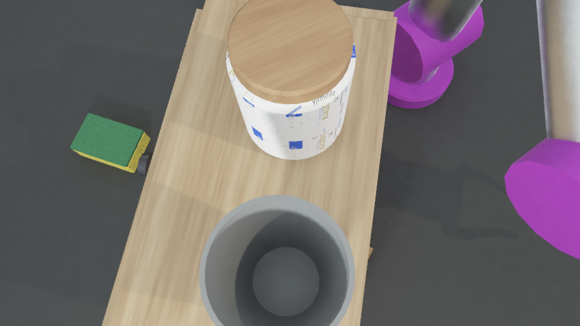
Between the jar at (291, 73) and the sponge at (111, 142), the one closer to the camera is the jar.
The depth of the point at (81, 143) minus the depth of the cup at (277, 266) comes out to 38cm.
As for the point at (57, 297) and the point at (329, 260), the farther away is the point at (57, 297).
